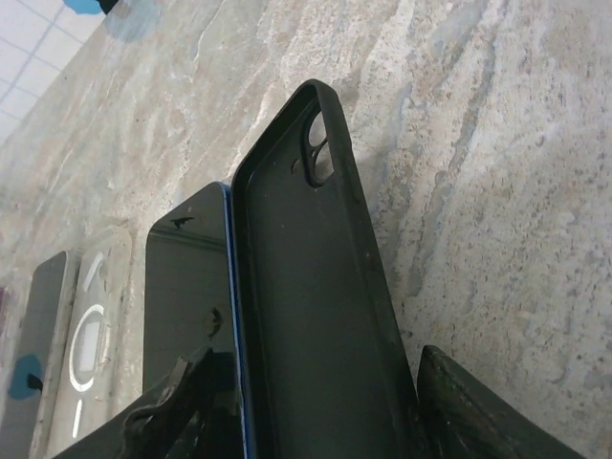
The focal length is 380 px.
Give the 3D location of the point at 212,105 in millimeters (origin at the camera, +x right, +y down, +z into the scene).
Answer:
(-61, -78, 235)

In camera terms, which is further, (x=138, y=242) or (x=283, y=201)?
(x=138, y=242)

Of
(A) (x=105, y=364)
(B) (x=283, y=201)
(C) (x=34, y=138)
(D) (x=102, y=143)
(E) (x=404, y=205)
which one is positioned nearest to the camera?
(E) (x=404, y=205)

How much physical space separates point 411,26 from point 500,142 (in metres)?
0.069

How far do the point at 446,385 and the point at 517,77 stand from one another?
101mm

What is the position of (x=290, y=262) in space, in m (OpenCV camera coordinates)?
(-0.007, 0.012, 0.145)

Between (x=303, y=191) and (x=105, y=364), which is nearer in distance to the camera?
(x=303, y=191)

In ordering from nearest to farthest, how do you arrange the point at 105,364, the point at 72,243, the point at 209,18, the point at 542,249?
the point at 542,249 → the point at 105,364 → the point at 209,18 → the point at 72,243

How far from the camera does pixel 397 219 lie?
13.3 centimetres

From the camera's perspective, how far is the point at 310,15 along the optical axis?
0.655 ft

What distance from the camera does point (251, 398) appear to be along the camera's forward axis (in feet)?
0.453

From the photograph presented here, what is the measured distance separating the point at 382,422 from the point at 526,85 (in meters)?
0.111

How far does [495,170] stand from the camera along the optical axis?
11.7 cm

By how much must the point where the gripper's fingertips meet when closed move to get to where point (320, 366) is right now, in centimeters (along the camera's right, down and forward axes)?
(0.2, 1.0, 2.8)

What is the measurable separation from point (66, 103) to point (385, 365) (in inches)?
20.89

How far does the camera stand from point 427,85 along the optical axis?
0.141 m

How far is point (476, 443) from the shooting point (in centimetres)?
6.3

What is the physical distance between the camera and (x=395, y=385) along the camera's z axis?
9.3 centimetres

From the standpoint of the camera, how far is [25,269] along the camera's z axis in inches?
14.83

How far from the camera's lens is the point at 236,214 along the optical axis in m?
0.174

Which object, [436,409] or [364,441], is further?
[364,441]

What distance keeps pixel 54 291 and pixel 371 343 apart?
280mm

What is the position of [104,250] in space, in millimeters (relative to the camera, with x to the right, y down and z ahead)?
(-149, 15, 270)

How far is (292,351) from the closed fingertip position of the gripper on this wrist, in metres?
0.041

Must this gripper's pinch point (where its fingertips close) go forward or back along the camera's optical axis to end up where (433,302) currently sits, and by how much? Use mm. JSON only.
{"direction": "forward", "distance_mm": 22}

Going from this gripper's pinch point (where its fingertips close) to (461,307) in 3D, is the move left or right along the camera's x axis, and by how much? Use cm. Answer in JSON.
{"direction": "right", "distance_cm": 4.3}

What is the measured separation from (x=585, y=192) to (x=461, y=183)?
34mm
